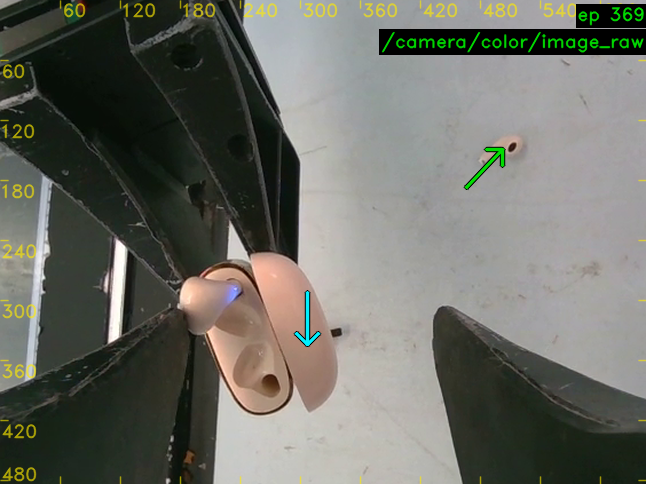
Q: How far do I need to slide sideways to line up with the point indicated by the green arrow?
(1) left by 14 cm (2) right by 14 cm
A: 2
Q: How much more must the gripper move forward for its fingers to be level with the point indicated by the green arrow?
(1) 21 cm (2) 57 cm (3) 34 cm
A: 1
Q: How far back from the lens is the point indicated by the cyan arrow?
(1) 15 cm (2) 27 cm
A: 1
